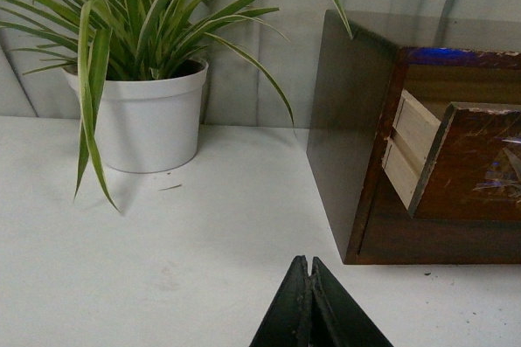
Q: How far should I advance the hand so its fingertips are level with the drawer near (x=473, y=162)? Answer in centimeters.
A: The drawer near (x=473, y=162) is 11.4 cm ahead.
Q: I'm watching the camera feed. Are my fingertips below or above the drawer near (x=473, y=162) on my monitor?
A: In the image, the fingertips are below the drawer near (x=473, y=162).
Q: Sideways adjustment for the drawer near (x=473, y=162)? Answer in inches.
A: 4.4 in right or so.
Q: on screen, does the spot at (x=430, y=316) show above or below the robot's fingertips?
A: The spot at (x=430, y=316) appears below the robot's fingertips in the camera image.
